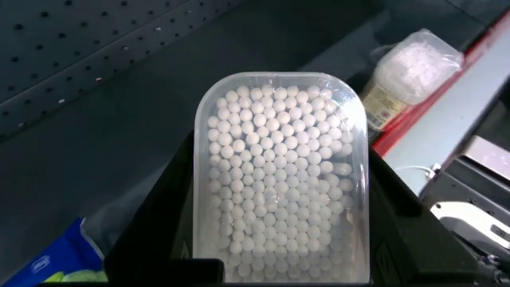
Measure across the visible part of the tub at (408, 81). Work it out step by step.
True span ≈ 6.0 cm
Opposite edges: (385, 54), (424, 100)
Span in pixels = √((424 − 385)² + (100 − 54)²) = 60 px
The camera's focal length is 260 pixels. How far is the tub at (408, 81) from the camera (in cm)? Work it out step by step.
Distance = focal length × true span ÷ span in pixels = 260 × 6.0 ÷ 60 = 26.0 cm
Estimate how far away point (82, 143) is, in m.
0.30
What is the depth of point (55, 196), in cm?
27.7
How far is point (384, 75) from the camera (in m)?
0.26
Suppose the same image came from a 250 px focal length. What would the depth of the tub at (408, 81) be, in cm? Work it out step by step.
Distance = focal length × true span ÷ span in pixels = 250 × 6.0 ÷ 60 = 25.0 cm
